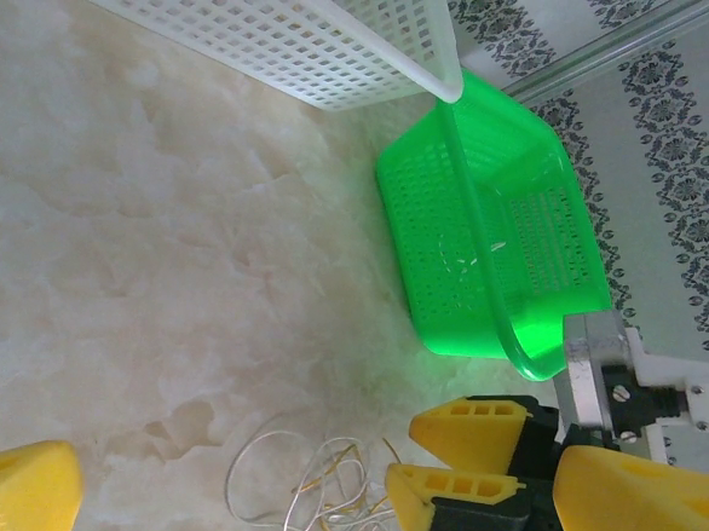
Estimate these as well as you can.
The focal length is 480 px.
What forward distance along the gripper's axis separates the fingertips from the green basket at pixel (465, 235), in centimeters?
27.3 centimeters.

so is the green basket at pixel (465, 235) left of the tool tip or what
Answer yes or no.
No.

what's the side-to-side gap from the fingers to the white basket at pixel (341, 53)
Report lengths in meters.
0.015 meters right.

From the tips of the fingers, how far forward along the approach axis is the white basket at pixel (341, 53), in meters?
0.263 meters.

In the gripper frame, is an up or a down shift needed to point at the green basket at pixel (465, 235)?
Down.

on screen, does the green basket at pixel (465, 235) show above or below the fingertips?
Above.

